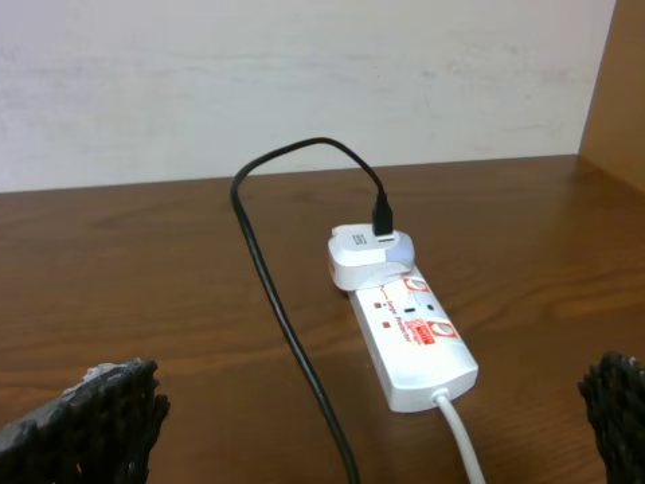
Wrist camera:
**Along the approach direction, how far must the gripper still advance to reach the white adapter at (368, 257), in inches?**
~9.5 in

